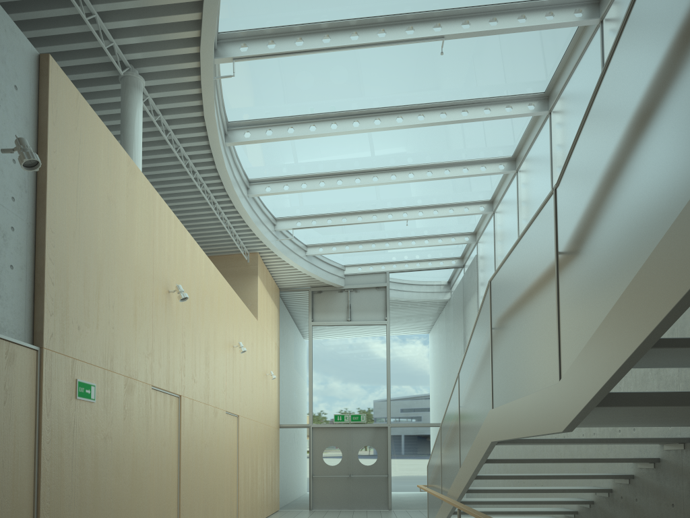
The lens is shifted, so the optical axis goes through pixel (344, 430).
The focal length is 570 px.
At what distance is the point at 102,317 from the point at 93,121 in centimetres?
156

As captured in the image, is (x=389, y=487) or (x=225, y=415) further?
(x=389, y=487)

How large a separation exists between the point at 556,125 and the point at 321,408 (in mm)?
8527

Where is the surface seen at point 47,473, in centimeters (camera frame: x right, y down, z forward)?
(-204, 30, 392)

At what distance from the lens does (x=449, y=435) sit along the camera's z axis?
662 centimetres

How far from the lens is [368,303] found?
14710 mm

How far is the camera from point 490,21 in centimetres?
628

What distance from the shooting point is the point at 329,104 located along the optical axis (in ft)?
24.9

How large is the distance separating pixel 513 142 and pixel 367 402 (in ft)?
23.1

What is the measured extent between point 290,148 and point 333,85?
5.28ft

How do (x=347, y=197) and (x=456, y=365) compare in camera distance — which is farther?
(x=456, y=365)

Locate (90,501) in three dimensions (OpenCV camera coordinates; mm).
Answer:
(-2014, 561, 4533)

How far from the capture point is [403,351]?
14569 mm

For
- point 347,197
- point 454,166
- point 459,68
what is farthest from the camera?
point 347,197

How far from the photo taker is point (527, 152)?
29.0ft

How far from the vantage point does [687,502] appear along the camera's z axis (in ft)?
14.7

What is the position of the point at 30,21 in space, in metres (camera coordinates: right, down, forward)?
(-2.87, -3.74, 5.23)

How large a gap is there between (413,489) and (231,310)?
7.05 metres

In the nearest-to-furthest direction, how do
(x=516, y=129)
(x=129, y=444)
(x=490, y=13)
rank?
(x=129, y=444) < (x=490, y=13) < (x=516, y=129)

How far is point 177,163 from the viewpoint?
25.9ft

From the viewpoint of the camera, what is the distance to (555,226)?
9.51ft

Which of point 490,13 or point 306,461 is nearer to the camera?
point 490,13

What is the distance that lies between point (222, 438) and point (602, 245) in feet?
23.3
